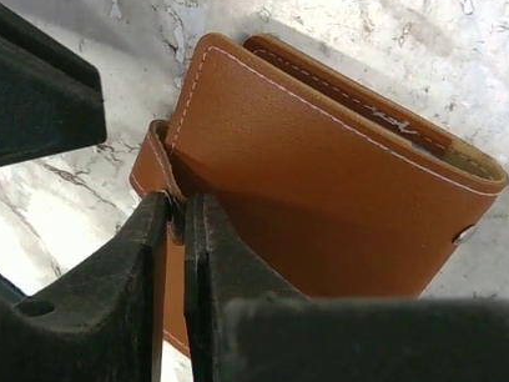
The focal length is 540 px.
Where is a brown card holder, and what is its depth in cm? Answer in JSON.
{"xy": [351, 186], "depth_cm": 12.9}
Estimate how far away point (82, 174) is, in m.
0.20
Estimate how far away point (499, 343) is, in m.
0.03
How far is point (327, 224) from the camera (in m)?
0.14
